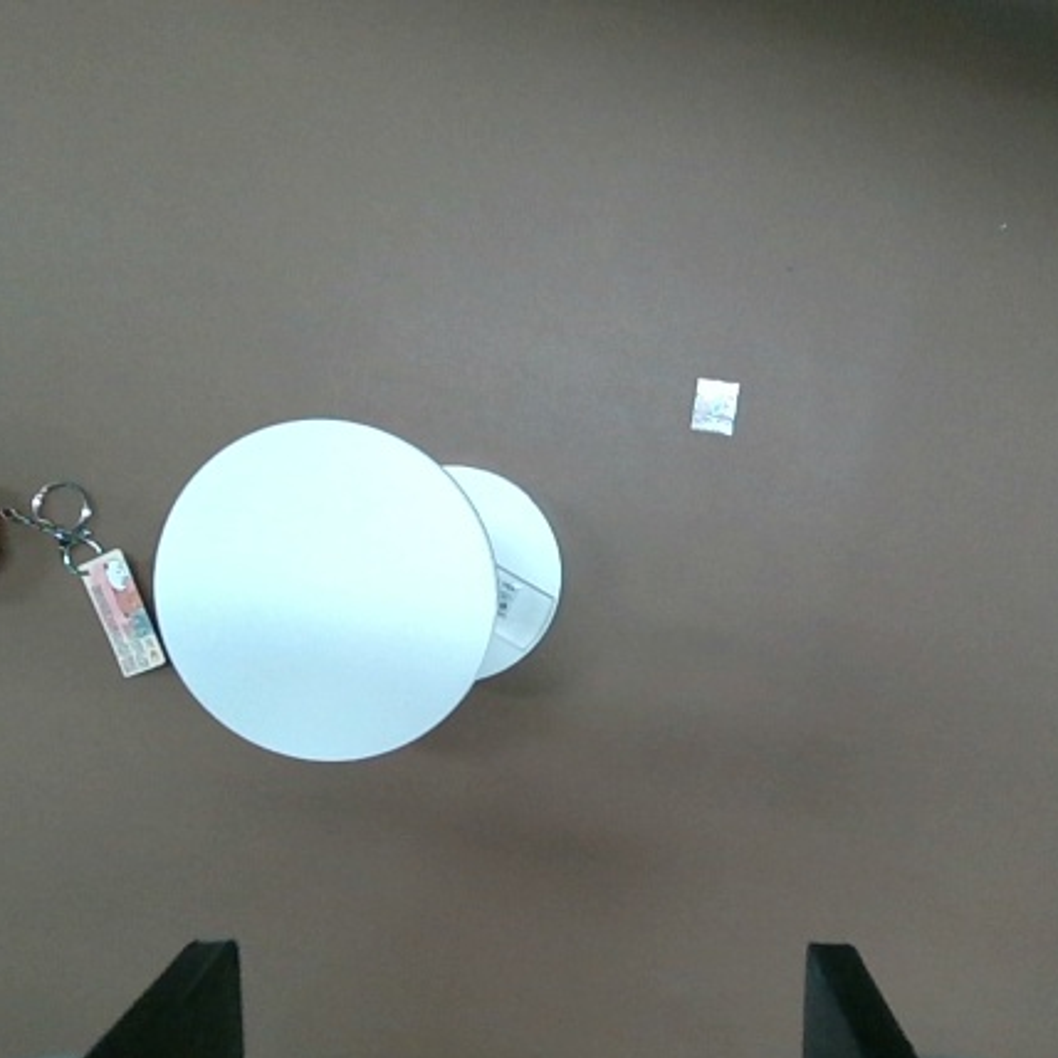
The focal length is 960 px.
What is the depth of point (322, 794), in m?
0.56
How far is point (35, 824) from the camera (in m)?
0.55
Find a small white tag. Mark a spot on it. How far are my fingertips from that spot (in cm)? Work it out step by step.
Where the fingertips would meet: pixel (526, 966), depth: about 16.4 cm
Small white tag: pixel (110, 579), depth: about 53.4 cm
Ahead = object depth - fingertip depth = 53.4 - 16.4 = 37.0 cm
Right of the fingertips: about -25.6 cm
Down from the fingertips: about -7.6 cm
Distance = sqrt(ahead^2 + right^2 + down^2) = sqrt(37.0^2 + (-25.6)^2 + (-7.6)^2) = 45.6 cm
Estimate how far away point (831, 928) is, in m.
0.58
